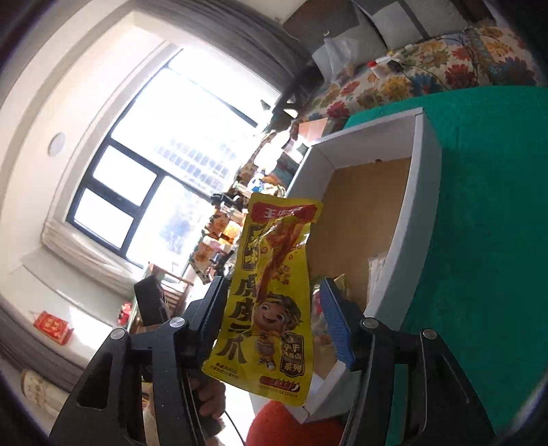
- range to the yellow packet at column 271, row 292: 12 cm.
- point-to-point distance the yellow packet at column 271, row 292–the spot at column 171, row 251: 325 cm.
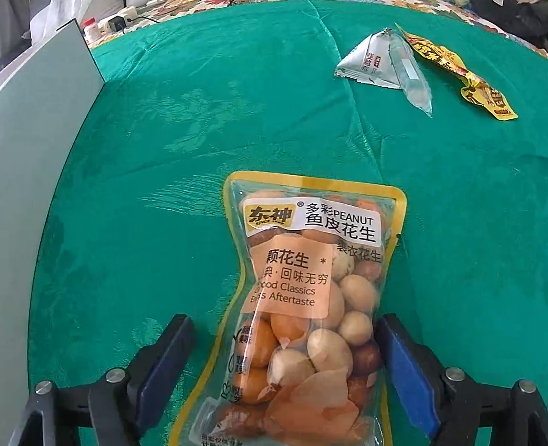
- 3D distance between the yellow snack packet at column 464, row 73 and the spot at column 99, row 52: 53 cm.
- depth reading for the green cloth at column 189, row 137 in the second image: 19 cm.
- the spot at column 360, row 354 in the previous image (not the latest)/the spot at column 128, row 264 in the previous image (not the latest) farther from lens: The spot at column 128, row 264 in the previous image (not the latest).
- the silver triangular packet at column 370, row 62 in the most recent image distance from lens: 19 cm.
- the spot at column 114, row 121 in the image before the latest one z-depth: 205 cm.
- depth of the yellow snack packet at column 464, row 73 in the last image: 20 cm.
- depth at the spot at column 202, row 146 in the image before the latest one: 295 cm.
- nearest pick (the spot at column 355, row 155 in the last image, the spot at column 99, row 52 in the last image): The spot at column 355, row 155 in the last image.
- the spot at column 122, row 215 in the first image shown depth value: 256 cm.
